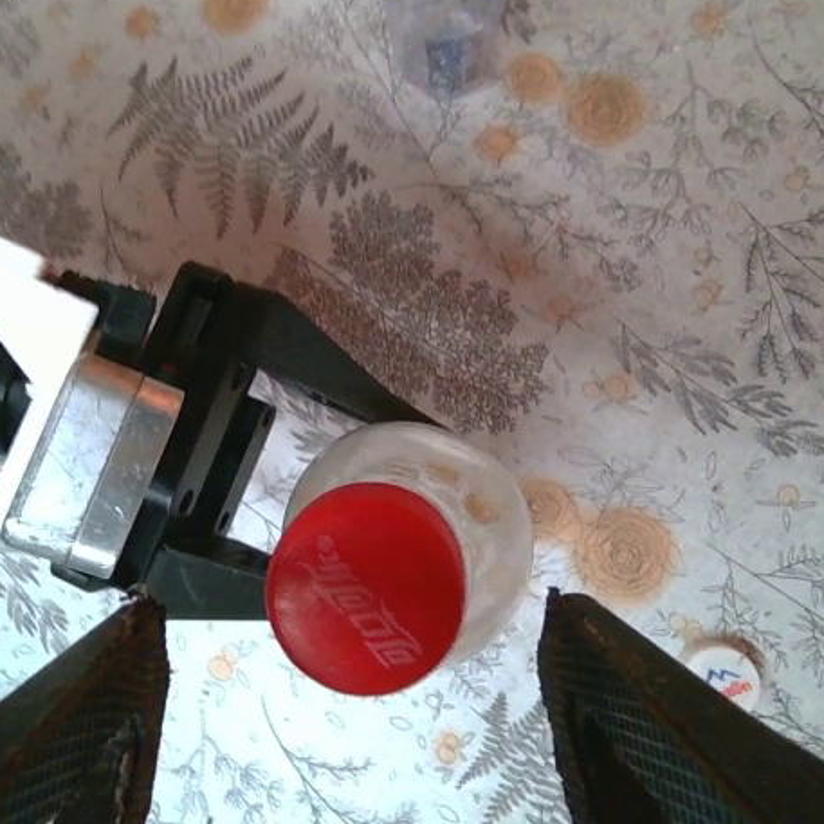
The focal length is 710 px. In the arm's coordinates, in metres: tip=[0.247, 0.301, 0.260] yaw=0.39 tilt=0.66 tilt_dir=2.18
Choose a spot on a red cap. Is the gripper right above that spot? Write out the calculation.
Red cap: at (365, 576)
Spot straight below the gripper: (359, 629)
Gap right in the picture ≈ 0.001 m
Gap up in the picture ≈ 0.008 m
Picture right, in the arm's axes = (cos(yaw), sin(yaw)) = (cos(0.39), sin(0.39)) = (0.925, 0.380)
Picture up, in the arm's axes = (-sin(yaw), cos(yaw)) = (-0.380, 0.925)
Move = gap right × picture right + gap up × picture up = 0.001 × (0.925, 0.380) + 0.008 × (-0.380, 0.925) = (-0.002, 0.008) m
Target = tip + move = (0.247, 0.301) + (-0.002, 0.008) = (0.245, 0.309) m
Distance to move = √((-0.002)² + 0.008²) = 0.008 m
Lined up (within 0.02 m)? 0.008 < 0.02, so yes
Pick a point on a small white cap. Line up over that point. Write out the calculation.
Small white cap: at (718, 662)
Spot straight below the gripper: (359, 629)
Gap right in the picture ≈ 0.119 m
Gap up in the picture ≈ -0.049 m
Picture right, in the arm's axes = (cos(yaw), sin(yaw)) = (cos(0.39), sin(0.39)) = (0.925, 0.380)
Picture up, in the arm's axes = (-sin(yaw), cos(yaw)) = (-0.380, 0.925)
Move = gap right × picture right + gap up × picture up = 0.119 × (0.925, 0.380) + (-0.049) × (-0.380, 0.925) = (0.129, 0.000) m
Target = tip + move = (0.247, 0.301) + (0.129, 0.000) = (0.376, 0.301) m
Distance to move = √(0.129² + 0.000²) = 0.129 m
Lined up before the move (within 0.02 m)? 0.129 ≥ 0.02, so no
